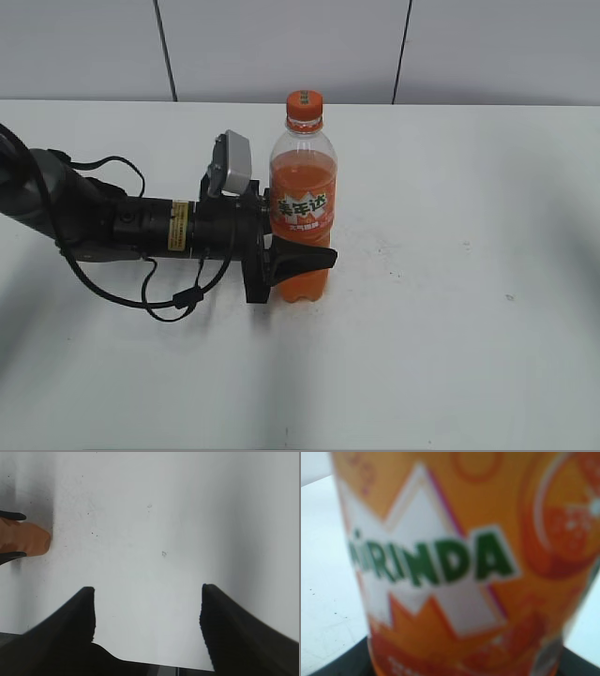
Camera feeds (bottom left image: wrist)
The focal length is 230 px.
- Straight-line distance, gripper fingertips to the bottle near (23, 539)? (Unit: centimetres)
- roughly 31.2 centimeters
